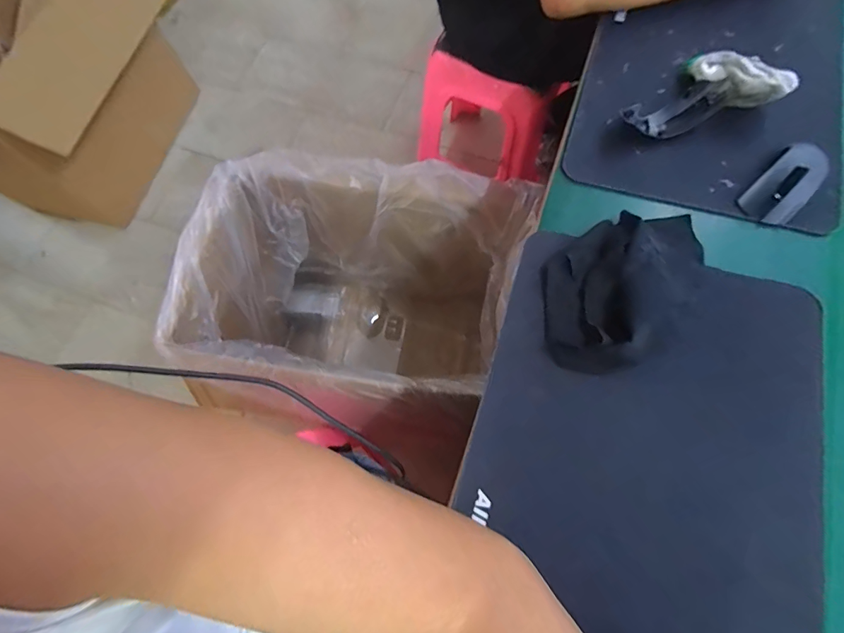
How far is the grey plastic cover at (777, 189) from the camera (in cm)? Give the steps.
Edge pixels: (821, 149), (754, 218)
True size ~ 10.5 cm
Apparent size = sqrt((821 - 754)**2 + (218 - 149)**2) = 96 px
Focal length ~ 400 px
Depth = focal length * true size / apparent size = 400 * 10.5 / 96 = 43.8 cm
